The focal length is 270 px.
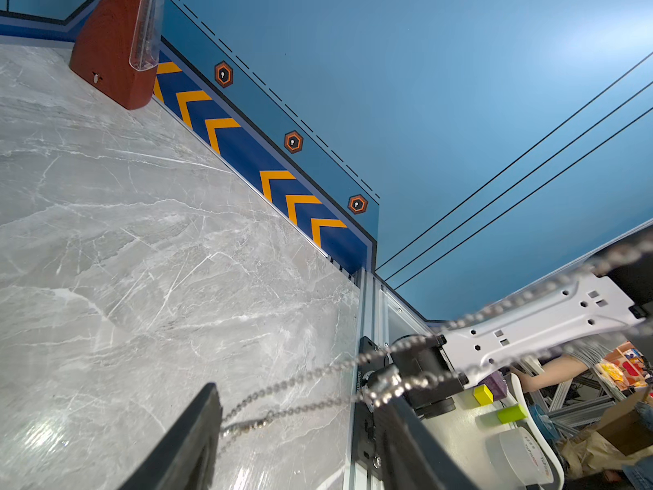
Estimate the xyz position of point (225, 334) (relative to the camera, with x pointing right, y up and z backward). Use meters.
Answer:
(-0.129, -0.106, -0.337)

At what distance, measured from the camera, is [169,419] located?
0.247m

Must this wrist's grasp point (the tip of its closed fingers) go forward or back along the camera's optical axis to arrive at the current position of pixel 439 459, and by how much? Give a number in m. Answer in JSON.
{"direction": "back", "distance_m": 0.029}

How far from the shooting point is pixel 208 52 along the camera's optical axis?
0.540 meters

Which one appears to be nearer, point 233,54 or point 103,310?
point 103,310

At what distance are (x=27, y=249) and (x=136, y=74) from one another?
329 millimetres

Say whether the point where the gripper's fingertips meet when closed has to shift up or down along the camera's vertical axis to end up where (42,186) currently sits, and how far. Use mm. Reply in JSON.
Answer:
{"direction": "up", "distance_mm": 111}

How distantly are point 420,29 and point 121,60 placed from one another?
0.501 meters

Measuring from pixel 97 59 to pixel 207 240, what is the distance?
330 mm

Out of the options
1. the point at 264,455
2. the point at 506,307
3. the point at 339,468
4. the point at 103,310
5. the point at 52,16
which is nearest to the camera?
the point at 103,310

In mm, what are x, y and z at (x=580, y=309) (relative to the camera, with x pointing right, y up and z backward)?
(293, -70, -355)

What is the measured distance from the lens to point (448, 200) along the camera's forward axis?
0.608 metres

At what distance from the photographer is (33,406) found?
0.617ft

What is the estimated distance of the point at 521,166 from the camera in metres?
0.561

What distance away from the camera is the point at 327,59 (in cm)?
51.9

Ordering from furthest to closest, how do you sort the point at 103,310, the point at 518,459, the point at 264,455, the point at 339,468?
the point at 518,459 > the point at 339,468 > the point at 264,455 > the point at 103,310

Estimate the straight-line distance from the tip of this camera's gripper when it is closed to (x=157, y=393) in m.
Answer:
0.235

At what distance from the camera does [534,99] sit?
51.0 centimetres

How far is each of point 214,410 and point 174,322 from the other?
0.866ft

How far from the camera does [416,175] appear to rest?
1.948 ft

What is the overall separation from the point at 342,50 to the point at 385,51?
77 mm

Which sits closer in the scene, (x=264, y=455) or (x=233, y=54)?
(x=264, y=455)

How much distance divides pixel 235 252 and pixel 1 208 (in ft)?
0.865

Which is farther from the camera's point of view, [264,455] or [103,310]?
[264,455]

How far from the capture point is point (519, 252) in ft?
2.096

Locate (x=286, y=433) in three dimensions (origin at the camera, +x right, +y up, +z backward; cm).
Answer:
(-4.9, -20.7, -32.2)

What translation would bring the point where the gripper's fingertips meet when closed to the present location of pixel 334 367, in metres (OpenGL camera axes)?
(0.019, -0.131, -0.344)
